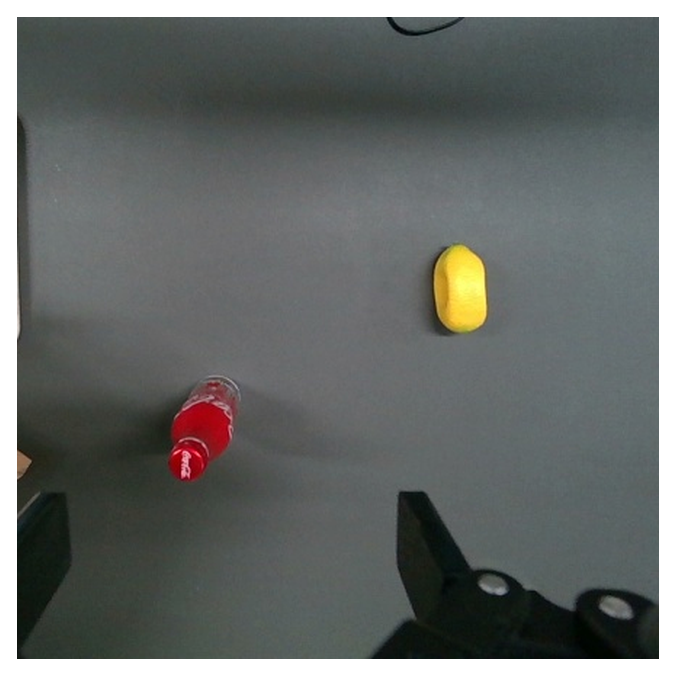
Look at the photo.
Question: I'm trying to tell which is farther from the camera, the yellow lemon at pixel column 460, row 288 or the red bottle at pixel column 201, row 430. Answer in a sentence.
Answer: The yellow lemon is the farther one.

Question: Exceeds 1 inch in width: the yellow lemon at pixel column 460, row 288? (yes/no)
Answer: yes

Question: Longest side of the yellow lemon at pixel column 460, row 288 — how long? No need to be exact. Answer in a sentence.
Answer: That's around 3 inches.

